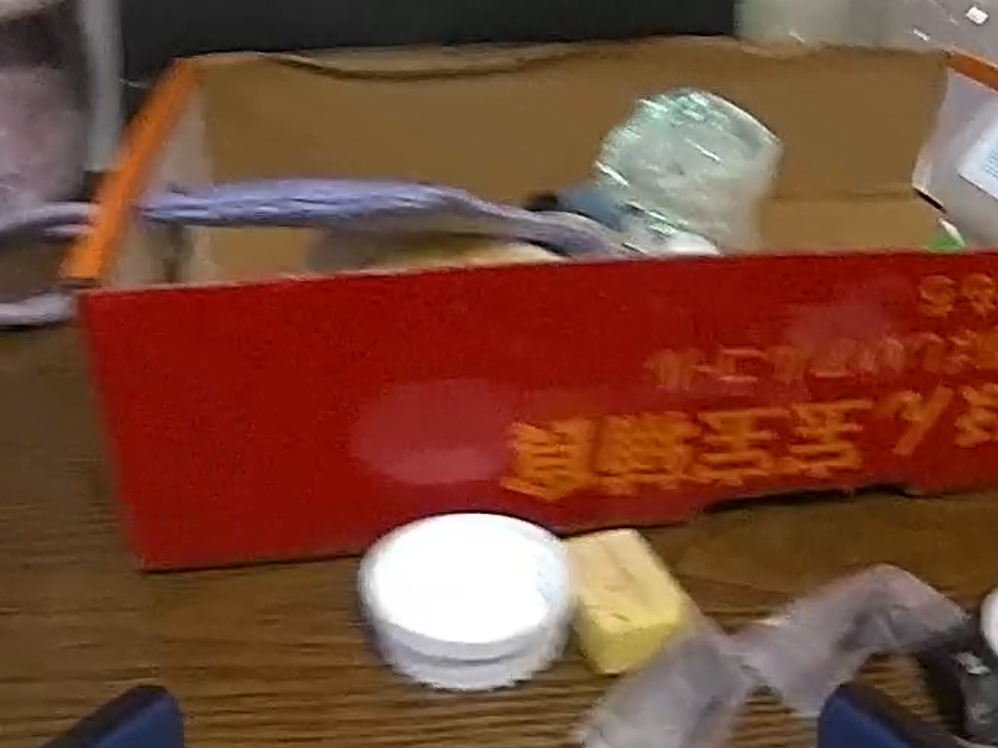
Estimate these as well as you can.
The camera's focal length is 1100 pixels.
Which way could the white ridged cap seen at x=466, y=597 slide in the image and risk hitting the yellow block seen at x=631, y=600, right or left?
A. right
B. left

A

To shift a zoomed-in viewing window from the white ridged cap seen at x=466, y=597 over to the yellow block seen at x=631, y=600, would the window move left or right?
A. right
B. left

A

